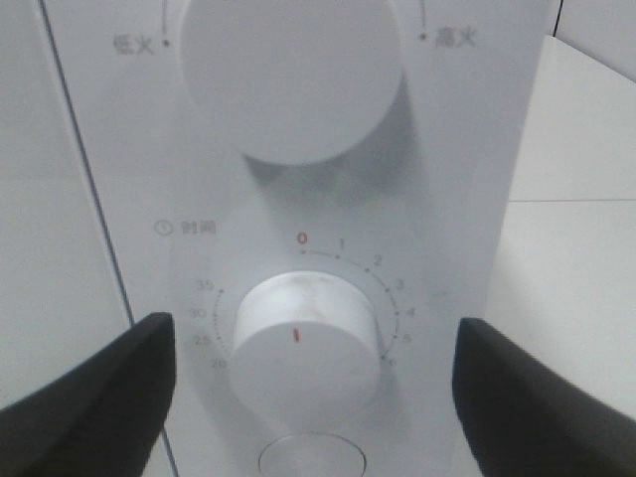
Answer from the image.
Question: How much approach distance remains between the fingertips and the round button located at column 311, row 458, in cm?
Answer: 2.3 centimetres

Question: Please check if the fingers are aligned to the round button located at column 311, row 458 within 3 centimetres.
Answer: no

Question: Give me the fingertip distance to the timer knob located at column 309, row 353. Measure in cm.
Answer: 0.6 centimetres

